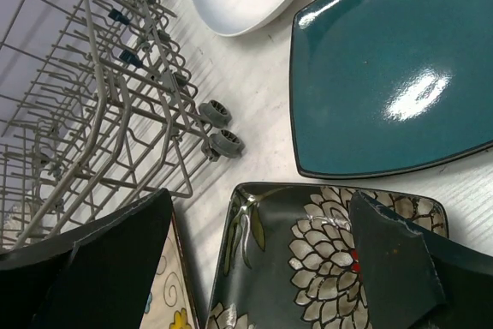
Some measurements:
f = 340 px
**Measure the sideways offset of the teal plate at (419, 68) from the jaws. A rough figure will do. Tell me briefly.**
From here, 11 cm right.

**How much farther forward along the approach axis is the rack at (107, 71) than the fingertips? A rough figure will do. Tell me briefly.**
Still 15 cm.

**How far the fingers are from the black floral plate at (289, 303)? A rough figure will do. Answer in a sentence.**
I estimate 16 cm.

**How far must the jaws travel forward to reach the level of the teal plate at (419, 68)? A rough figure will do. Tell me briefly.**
13 cm ahead.

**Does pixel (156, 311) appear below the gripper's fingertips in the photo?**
Yes.

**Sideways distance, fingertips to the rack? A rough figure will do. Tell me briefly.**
Maybe 13 cm left.

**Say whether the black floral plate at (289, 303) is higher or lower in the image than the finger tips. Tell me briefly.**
In the image, the black floral plate at (289, 303) appears lower than the finger tips.

